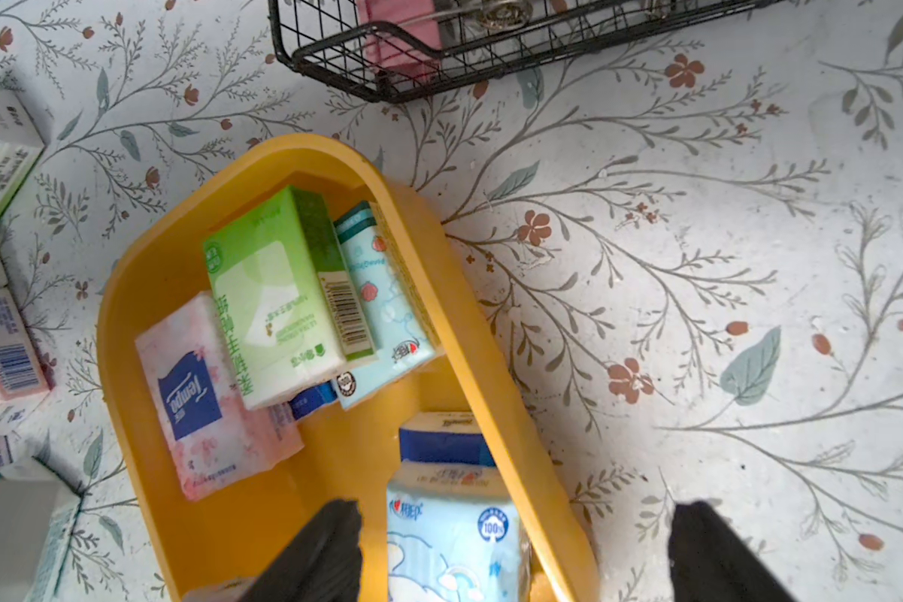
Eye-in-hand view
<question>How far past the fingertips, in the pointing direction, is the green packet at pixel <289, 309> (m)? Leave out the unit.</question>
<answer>0.109</answer>
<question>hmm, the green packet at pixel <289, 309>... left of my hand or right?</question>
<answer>left</answer>
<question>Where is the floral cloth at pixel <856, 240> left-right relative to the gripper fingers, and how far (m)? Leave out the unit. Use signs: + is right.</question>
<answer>0.133</answer>
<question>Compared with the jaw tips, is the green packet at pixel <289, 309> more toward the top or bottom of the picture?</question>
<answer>top</answer>
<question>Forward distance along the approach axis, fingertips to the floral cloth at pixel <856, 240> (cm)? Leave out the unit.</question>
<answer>12.0</answer>
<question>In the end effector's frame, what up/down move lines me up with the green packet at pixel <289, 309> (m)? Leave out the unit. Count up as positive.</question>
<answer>-0.028</answer>
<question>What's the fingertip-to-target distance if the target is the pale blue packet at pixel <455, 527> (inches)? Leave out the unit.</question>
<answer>4.1</answer>
